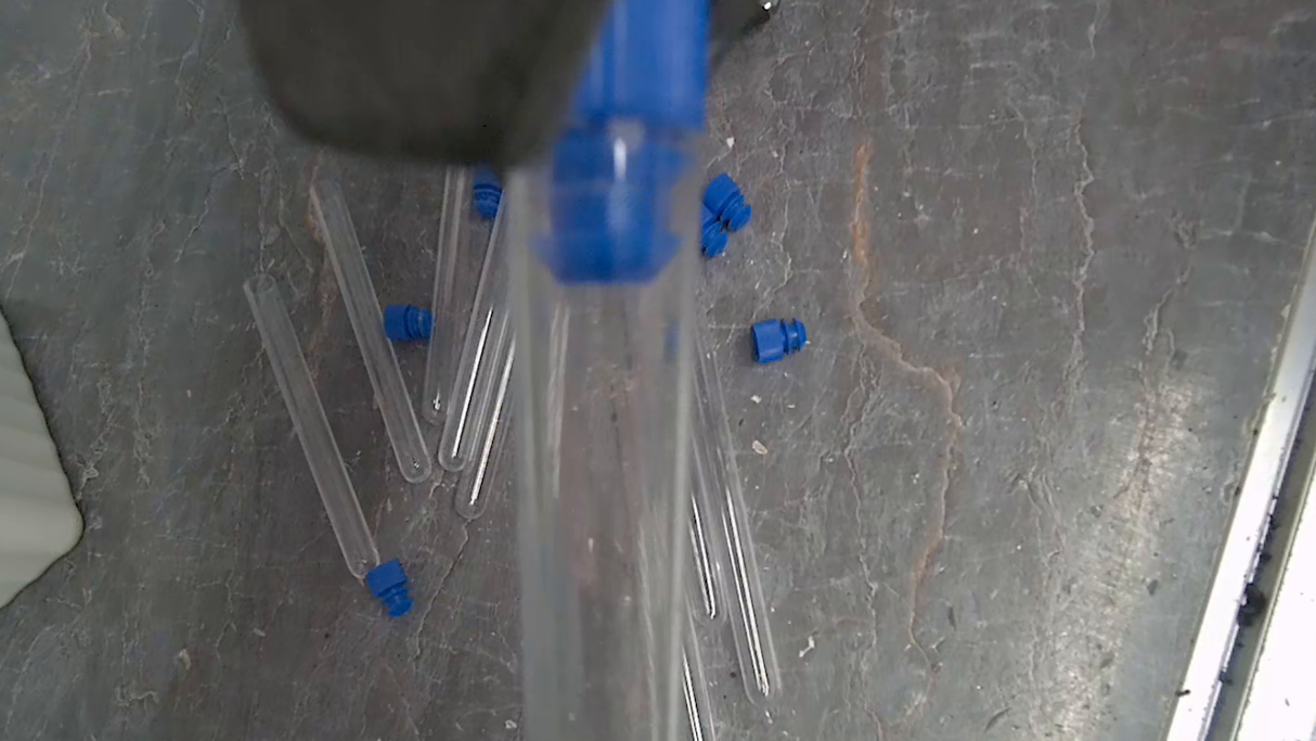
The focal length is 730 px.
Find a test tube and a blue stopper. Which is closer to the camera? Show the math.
Test tube: at (330, 208), depth ≈ 36.4 cm
Blue stopper: at (777, 335), depth ≈ 28.6 cm
Comparison: 28.6 < 36.4
Closer: blue stopper
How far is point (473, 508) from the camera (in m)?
0.315
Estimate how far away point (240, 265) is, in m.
0.370
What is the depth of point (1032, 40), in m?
0.300
